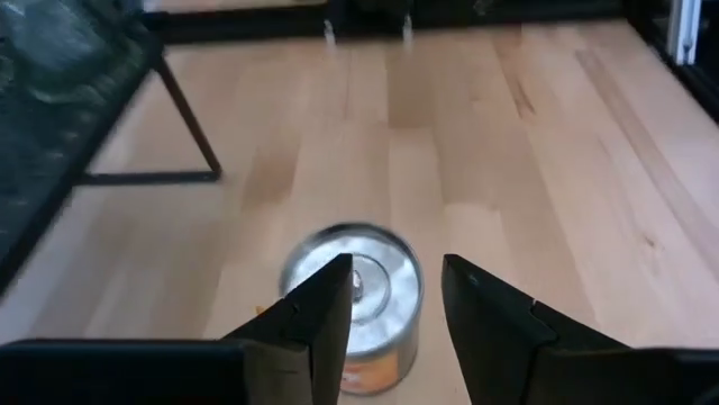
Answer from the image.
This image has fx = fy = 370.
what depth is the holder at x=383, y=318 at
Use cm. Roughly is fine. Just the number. 18
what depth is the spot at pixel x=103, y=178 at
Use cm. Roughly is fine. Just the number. 37
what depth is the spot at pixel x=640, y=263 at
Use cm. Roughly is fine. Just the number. 28
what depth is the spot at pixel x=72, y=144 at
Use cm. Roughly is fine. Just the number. 20
